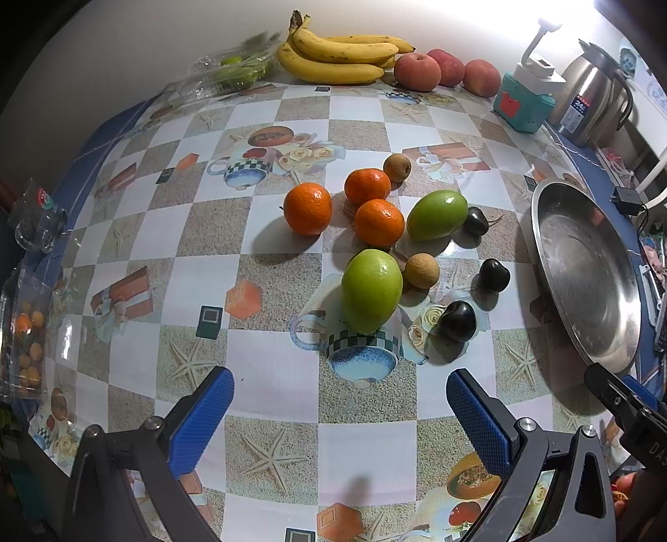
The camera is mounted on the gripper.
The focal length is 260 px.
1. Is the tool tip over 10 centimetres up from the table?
No.
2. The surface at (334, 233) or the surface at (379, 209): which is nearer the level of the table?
The surface at (334, 233).
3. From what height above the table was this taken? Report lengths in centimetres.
Approximately 17.5 centimetres.
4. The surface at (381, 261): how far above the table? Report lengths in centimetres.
Approximately 3.3 centimetres.
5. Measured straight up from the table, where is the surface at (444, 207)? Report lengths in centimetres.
Approximately 3.1 centimetres.
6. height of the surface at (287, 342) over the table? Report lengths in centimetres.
Approximately 0.0 centimetres.
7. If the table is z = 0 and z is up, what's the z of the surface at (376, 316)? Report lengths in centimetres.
Approximately 2.5 centimetres.
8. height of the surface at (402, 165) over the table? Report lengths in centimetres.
Approximately 2.0 centimetres.
